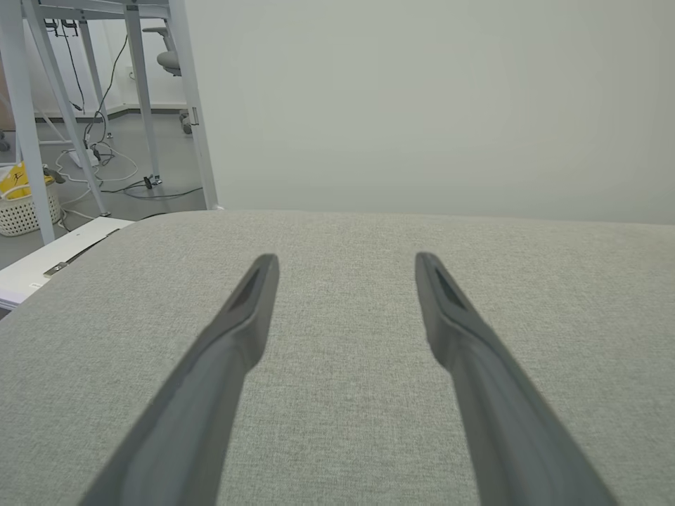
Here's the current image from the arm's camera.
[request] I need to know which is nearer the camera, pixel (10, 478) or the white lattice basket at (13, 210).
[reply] Pixel (10, 478), I think.
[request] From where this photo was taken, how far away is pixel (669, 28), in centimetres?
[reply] I'd say 50.5 centimetres.
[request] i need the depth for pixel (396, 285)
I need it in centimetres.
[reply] 32.9 centimetres from the camera.
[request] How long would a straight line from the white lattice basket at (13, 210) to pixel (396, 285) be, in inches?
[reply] The distance is about 57.1 inches.
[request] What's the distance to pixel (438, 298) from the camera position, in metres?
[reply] Roughly 0.087 metres from the viewpoint.
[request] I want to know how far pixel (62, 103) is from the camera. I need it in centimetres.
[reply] I'd estimate 110.0 centimetres.
